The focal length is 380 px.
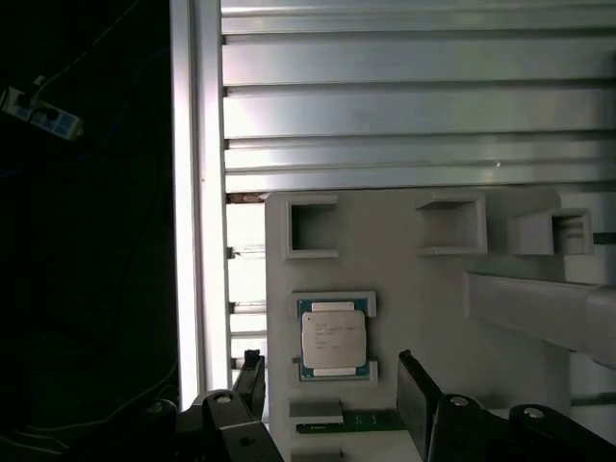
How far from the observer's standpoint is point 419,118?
284 millimetres

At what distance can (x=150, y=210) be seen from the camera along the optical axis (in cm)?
109.0

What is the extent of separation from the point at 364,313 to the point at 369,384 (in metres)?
0.05

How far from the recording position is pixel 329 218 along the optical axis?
27.4 centimetres

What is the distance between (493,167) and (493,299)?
0.346 ft

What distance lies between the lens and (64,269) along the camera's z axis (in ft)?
3.53

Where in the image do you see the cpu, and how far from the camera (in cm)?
(334, 339), 25.5 cm

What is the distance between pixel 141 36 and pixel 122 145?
1.077 ft

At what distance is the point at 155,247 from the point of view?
108.8 cm

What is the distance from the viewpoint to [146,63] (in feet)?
3.61

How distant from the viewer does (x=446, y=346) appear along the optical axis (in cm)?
27.2

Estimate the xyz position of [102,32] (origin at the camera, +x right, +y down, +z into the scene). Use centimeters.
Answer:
(-59.4, -60.2, 110.1)

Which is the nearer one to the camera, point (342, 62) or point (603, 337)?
point (603, 337)

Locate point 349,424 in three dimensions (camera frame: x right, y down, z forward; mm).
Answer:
(29, 123, 250)

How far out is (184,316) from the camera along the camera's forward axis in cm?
27.3

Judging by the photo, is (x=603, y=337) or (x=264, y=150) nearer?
(x=603, y=337)

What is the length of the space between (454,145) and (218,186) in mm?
178

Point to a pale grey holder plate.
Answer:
(413,318)

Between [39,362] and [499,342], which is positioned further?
[39,362]
